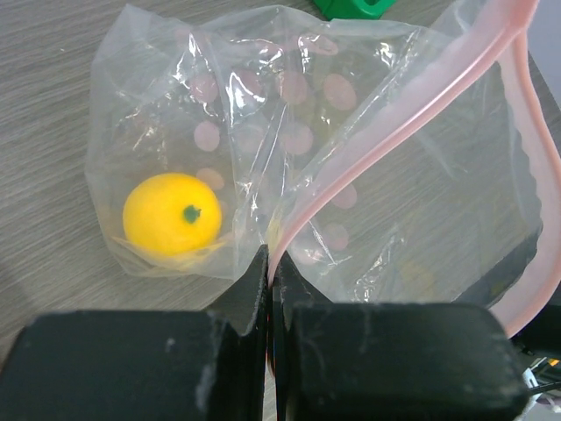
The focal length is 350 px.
How much is the distance from the yellow lemon seen at (172, 215) to the bag seen at (414, 192)? Report lengths in inches.
The distance is about 11.4 inches.
What would you say the width of the yellow lemon seen at (172, 215) is? Report lengths in inches.
I'd put it at 3.0 inches.
